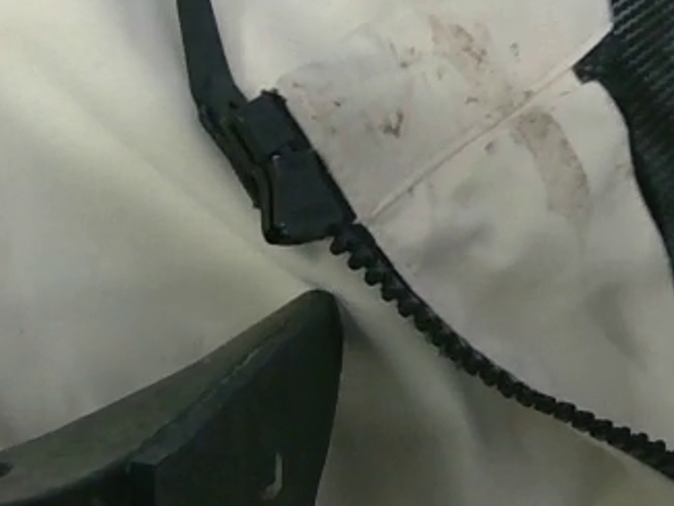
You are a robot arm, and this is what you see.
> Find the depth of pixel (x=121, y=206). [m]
0.147 meters
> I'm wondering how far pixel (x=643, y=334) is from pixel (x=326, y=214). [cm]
6.9 centimeters
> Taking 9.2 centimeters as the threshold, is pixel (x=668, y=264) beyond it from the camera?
yep
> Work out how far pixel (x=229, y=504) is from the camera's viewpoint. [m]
0.102 meters
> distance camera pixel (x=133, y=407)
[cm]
10.3 centimeters
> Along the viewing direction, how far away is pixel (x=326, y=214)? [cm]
13.9 centimeters
